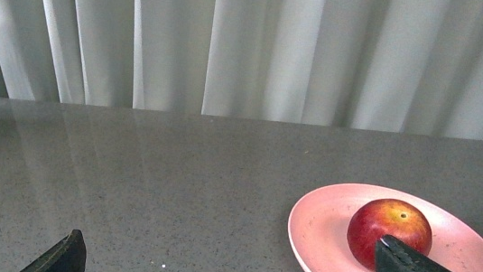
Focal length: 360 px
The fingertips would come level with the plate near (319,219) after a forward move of 11 in.
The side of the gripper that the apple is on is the right.
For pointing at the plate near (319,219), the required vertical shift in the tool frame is down.
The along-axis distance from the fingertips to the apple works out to 9 in.
